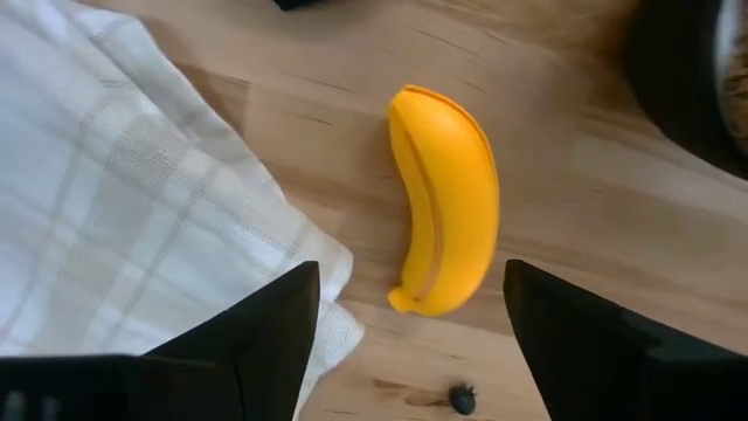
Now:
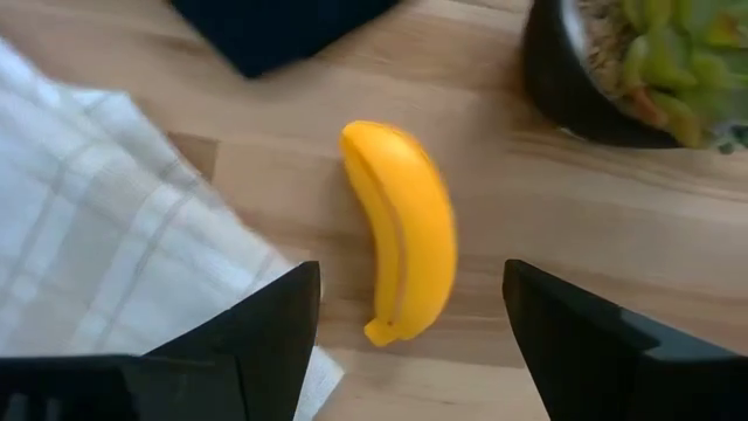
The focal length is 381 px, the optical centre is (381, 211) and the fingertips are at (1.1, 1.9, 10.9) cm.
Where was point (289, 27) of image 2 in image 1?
out of view
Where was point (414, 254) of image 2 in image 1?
[450, 240]
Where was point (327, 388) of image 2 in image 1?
[351, 343]
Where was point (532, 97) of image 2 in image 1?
[624, 67]
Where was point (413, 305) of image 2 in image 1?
[441, 290]
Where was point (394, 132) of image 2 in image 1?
[448, 103]
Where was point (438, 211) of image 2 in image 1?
[482, 197]
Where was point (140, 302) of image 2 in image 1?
[175, 260]
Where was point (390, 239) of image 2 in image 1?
[426, 214]
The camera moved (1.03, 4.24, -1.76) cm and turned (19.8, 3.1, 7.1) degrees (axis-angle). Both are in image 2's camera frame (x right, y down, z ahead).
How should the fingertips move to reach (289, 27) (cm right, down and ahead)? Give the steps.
Match in image 1: out of view, so can't triangulate
Depth by eye: about 17.0 cm
Right of the camera = (x - centre x) * depth / focal length = (289 - 381) * 17.0 / 381 = -4.1 cm
Down from the camera = (y - centre y) * depth / focal length = (27 - 211) * 17.0 / 381 = -8.2 cm
Offset = (right, down, depth) - fingertips = (-4.1, -8.2, 17.0) - (1.1, 1.9, 10.9) = (-5.2, -10.1, 6.1) cm
Would closing now pinch that exact spot? no
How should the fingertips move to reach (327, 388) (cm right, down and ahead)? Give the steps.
Match in image 1: (351, 343)
Lens distortion: small
Without the rotation = (351, 343) rotated by (-19.8, -3.1, -7.1) degrees = (351, 525)
Parallax in y = 525 - 388 = 137 px
Pixels from centre = 525 - 211 = 314 px
Depth = (focal length * move down - pixels from centre * move ahead) / parallax = (381 * 4.24 - 314 * (-1.76)) / 137 = (1615.44 - (-552.64)) / 137 = 2168.08 / 137 = 15.8 cm
Right of the camera = (x - centre x) * depth / focal length = (327 - 381) * 15.8 / 381 = -2.2 cm
Down from the camera = (y - centre y) * depth / focal length = (388 - 211) * 15.8 / 381 = 7.3 cm
Offset = (right, down, depth) - fingertips = (-2.2, 7.3, 15.8) - (1.1, 1.9, 10.9) = (-3.3, 5.4, 4.9) cm
Would closing now pinch that exact spot? no
